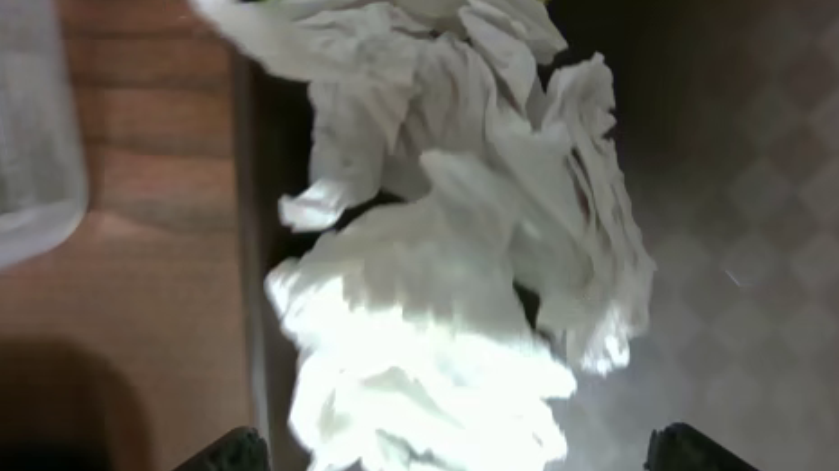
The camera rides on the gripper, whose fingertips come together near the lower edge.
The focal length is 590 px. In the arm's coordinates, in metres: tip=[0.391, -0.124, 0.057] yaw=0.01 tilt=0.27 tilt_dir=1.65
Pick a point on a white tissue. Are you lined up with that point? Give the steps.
White tissue: at (397, 331)
Going straight down, the gripper lands at: (452, 385)
Error right in the picture ≈ -0.011 m
Error up in the picture ≈ 0.014 m
Picture right, in the arm's axes = (cos(yaw), sin(yaw)) = (cos(0.01), sin(0.01)) = (1.000, 0.010)
Picture up, in the arm's axes = (-sin(yaw), cos(yaw)) = (-0.010, 1.000)
Move = error right × picture right + error up × picture up = -0.011 × (1.000, 0.010) + 0.014 × (-0.010, 1.000) = (-0.011, 0.014) m
New position = tip + move = (0.391, -0.124) + (-0.011, 0.014) = (0.380, -0.110) m
Length of the move = √((-0.011)² + 0.014²) = 0.018 m
Lined up (within 0.02 m)? 0.018 < 0.02, so yes
